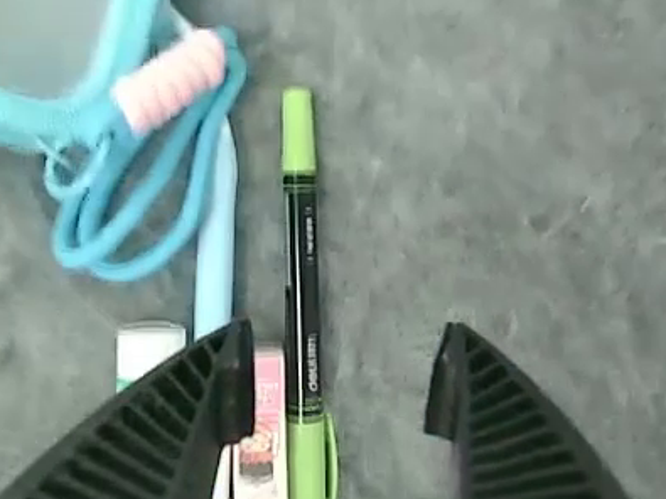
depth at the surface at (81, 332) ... 23.4 cm
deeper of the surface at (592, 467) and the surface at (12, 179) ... the surface at (12, 179)
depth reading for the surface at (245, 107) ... 23.5 cm
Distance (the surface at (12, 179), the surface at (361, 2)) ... 12.0 cm
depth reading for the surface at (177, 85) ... 20.8 cm
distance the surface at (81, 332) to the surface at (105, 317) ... 0.8 cm
